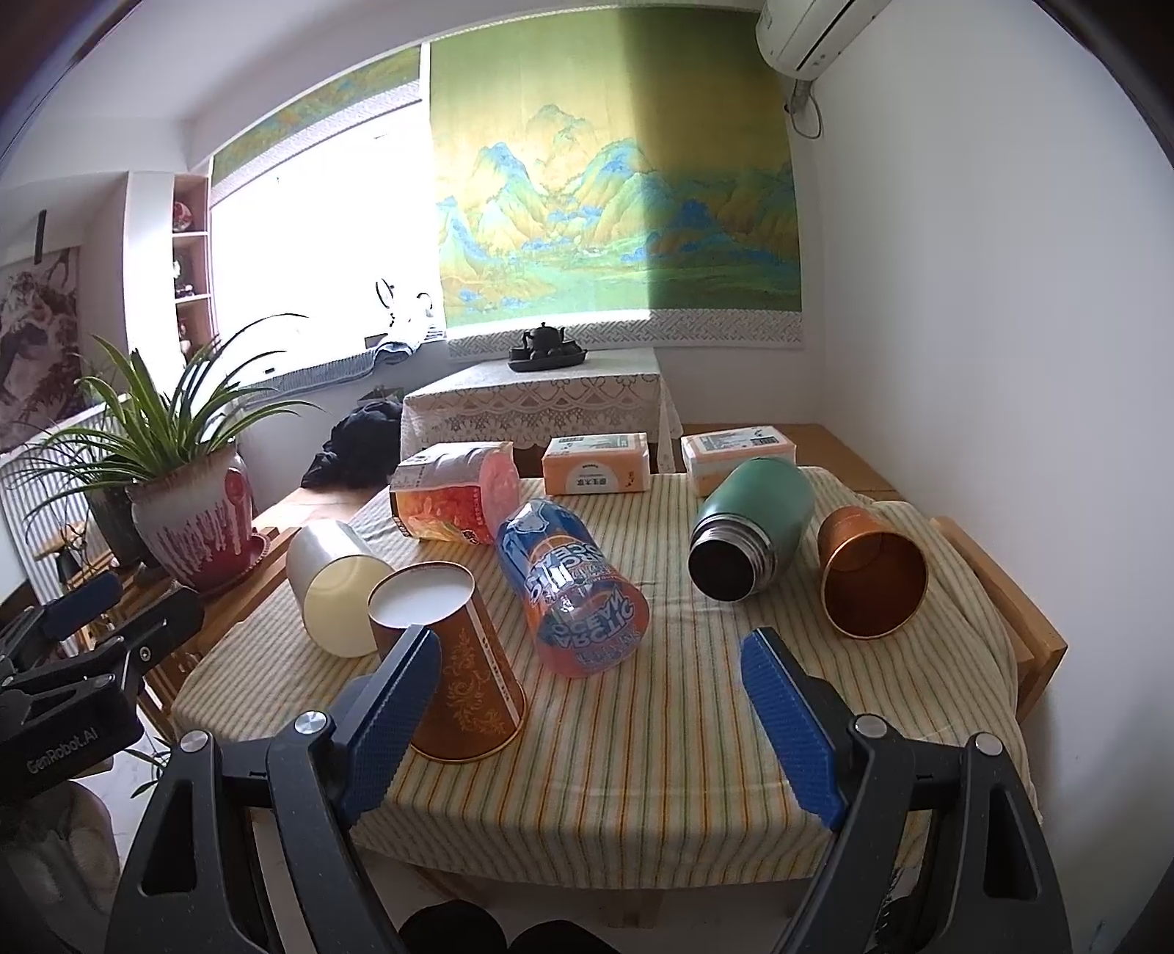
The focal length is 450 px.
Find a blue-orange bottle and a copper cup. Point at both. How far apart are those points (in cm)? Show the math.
Blue-orange bottle: pixel (573, 588), depth ~ 22.8 cm
Copper cup: pixel (870, 573), depth ~ 29.4 cm
Offset across the image ~ 22.1 cm
Depth offset = 29.4 - 22.8 = 6.6 cm
Total distance = sqrt(offset across the image**2 + depth offset**2) = sqrt(22.1**2 + 6.6**2) = 23.1 cm
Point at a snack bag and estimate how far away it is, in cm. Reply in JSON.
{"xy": [448, 500], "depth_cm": 36.3}
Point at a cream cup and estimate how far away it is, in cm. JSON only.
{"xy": [334, 588], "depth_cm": 25.0}
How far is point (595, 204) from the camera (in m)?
1.48
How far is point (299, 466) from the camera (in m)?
2.12
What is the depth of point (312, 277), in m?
2.24
